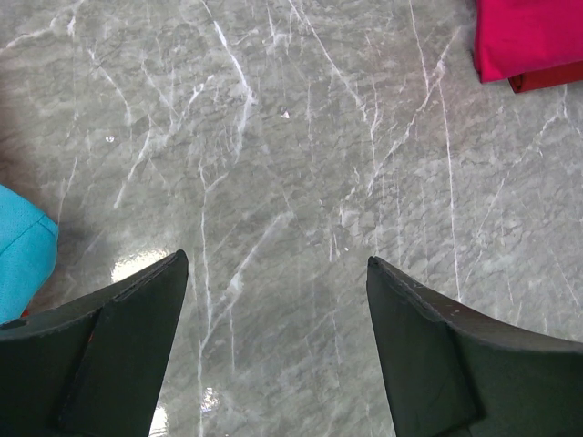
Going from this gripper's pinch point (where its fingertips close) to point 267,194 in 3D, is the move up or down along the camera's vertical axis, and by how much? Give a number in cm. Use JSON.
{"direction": "up", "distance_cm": 4.5}

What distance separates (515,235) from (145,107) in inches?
17.98

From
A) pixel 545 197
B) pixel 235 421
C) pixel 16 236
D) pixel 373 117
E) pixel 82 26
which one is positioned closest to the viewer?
pixel 16 236

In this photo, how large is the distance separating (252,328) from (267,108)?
22.7 centimetres

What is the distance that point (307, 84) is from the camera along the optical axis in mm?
403

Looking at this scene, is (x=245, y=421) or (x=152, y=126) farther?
(x=152, y=126)

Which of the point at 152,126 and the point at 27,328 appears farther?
the point at 152,126

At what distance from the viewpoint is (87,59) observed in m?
0.340

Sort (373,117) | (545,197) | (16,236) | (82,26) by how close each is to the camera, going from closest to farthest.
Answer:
1. (16,236)
2. (82,26)
3. (373,117)
4. (545,197)

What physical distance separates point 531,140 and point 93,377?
1.879 ft

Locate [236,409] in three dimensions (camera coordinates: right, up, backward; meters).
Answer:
(-0.049, -0.171, -0.320)

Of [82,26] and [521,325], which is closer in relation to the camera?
[82,26]

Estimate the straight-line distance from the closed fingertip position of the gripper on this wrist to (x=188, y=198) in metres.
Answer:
0.218

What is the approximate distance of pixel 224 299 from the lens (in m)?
0.335

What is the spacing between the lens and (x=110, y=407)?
3.47 inches

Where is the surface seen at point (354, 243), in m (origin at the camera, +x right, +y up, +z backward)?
(0.069, -0.024, -0.383)

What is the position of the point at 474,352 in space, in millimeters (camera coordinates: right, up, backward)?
(34, -24, -65)

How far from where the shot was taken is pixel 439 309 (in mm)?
89

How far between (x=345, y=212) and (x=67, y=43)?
0.321 m

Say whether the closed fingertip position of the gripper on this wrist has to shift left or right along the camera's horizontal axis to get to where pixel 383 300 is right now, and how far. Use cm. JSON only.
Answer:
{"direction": "right", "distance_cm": 3.9}

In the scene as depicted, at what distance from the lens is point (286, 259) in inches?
14.13

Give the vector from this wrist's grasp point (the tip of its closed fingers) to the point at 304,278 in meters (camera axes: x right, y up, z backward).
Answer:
(0.020, -0.040, -0.211)

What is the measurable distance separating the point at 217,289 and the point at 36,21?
12.01 inches

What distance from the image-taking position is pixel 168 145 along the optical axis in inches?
13.66

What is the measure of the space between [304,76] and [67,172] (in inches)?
10.34

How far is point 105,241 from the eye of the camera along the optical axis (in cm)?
31.6

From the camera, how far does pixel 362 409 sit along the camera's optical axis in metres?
0.352
